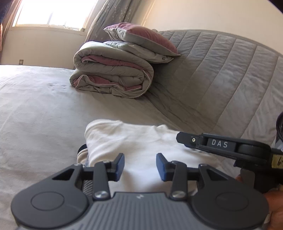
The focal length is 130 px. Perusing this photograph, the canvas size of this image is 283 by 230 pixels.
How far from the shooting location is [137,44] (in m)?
0.702

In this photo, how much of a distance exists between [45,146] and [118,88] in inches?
22.57

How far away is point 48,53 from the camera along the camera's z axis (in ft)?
4.986

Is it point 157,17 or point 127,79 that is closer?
point 127,79

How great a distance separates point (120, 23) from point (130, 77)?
0.467 metres

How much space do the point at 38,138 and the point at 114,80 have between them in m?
0.570

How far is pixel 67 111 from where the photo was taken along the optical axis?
0.443 m

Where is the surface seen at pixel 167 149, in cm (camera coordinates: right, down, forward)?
(4.2, 3.8, 19.7)

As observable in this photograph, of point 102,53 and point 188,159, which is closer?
point 188,159

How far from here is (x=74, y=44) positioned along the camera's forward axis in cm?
165.0

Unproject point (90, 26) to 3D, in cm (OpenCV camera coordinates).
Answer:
(-76.1, -149.1, 150.4)

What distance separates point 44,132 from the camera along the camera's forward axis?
1.010ft

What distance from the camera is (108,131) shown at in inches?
8.46

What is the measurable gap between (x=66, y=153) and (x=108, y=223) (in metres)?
0.297

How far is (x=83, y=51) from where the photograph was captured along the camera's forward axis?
58.2 centimetres

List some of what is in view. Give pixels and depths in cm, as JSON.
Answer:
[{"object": "white garment", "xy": [141, 139], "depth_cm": 21.3}, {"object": "bed", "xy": [41, 109], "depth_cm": 38.2}, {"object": "pillow", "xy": [141, 38], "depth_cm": 64.7}, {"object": "folded quilt", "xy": [113, 76], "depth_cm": 73.9}]

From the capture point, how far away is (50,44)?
1446 mm

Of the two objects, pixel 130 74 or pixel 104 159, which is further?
pixel 130 74
